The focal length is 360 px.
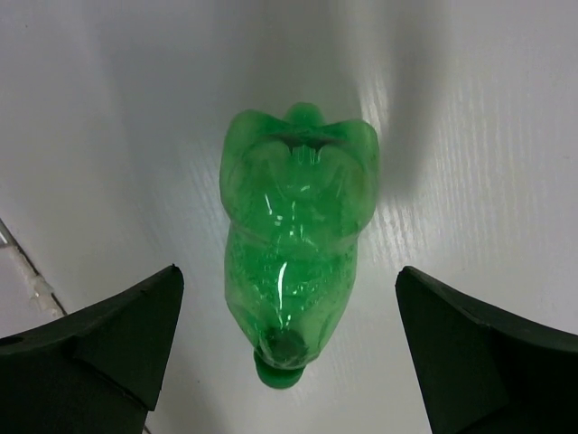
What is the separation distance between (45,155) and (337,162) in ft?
0.514

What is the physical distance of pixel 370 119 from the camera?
0.161 meters

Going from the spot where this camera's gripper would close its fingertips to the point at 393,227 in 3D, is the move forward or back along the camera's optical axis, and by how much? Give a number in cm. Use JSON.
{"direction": "forward", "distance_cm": 3.6}

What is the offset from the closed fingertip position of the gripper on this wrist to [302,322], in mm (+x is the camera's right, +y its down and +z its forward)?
(6, 23, 9)

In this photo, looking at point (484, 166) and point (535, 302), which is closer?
point (484, 166)

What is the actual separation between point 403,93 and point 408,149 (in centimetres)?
2.6

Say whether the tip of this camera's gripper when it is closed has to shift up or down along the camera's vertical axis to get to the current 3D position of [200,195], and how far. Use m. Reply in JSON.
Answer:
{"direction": "up", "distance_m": 0.035}

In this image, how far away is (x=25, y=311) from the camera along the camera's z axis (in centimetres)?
23.0

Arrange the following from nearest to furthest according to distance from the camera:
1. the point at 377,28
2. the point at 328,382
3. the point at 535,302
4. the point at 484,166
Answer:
1. the point at 377,28
2. the point at 484,166
3. the point at 535,302
4. the point at 328,382

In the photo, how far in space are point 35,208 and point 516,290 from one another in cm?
27.3

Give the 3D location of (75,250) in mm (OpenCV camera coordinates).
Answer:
(-131, 17, 209)

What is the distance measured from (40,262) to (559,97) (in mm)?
289

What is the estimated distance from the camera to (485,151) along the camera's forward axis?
0.163 metres

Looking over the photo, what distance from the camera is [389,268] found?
19.6 centimetres

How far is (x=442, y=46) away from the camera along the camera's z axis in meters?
0.146

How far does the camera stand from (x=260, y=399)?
0.840 ft

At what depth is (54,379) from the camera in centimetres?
6.8

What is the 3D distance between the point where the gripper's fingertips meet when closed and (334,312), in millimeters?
36

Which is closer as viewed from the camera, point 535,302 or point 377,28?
point 377,28

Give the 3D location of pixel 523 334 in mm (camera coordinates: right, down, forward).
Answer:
(49, 24, 76)

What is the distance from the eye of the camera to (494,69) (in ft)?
0.485

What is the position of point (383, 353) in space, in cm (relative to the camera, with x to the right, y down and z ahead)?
(5.6, 8.4, 22.6)

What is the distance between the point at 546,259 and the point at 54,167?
0.265m

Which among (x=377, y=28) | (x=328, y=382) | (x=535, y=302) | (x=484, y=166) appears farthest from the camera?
(x=328, y=382)

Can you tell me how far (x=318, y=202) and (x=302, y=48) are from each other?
71 mm

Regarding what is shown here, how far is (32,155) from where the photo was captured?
18.4 centimetres

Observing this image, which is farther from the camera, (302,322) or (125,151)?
(125,151)
